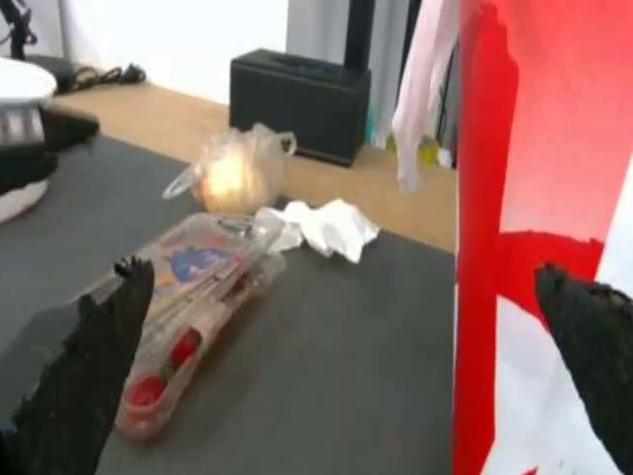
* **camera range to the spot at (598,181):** 6.4 inches
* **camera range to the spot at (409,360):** 15.0 inches
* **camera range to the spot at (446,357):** 15.4 inches
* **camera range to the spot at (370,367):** 14.5 inches
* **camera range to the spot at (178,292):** 13.2 inches
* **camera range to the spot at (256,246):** 16.6 inches
